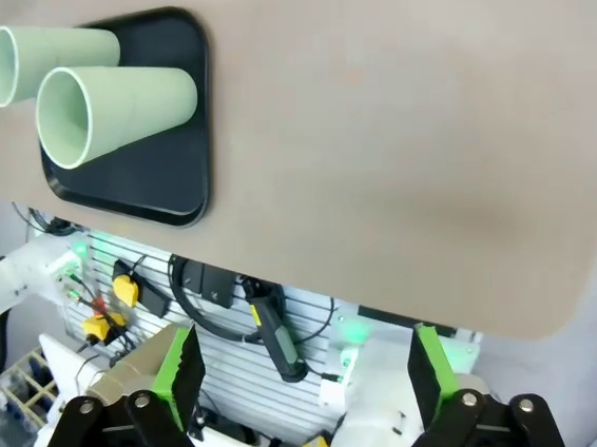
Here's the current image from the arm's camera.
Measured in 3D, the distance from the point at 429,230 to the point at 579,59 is 0.223 m.
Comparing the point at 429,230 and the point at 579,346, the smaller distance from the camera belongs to the point at 429,230.
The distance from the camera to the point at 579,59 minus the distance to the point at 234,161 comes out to -0.161 m.
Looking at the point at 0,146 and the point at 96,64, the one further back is the point at 0,146.
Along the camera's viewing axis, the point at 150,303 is 0.753 m out.
